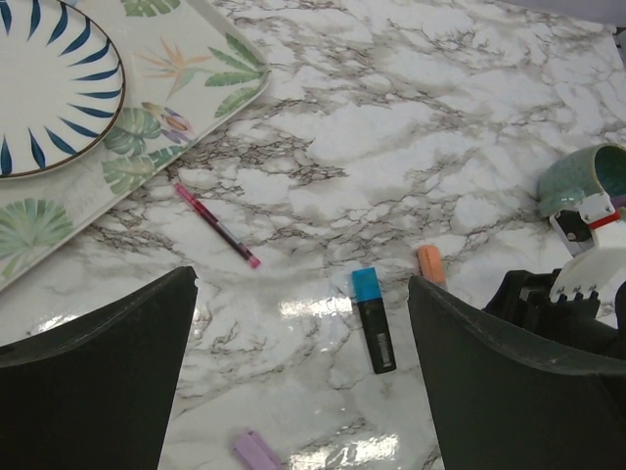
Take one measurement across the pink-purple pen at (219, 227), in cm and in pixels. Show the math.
Real size ≈ 11.5 cm
Opposite edges: (175, 184), (258, 266)
Size in pixels = √((258 − 175)² + (266 − 184)²) = 117 px
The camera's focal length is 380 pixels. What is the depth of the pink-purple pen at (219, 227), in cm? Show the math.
Distance from the camera = focal length × real size ÷ size in pixels = 380 × 11.5 ÷ 117 = 37.4 cm
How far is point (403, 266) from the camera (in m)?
0.429
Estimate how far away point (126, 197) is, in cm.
36.7
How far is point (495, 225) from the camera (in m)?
0.483
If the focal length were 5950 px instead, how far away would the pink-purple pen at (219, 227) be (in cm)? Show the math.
Distance from the camera = focal length × real size ÷ size in pixels = 5950 × 11.5 ÷ 117 = 584.8 cm
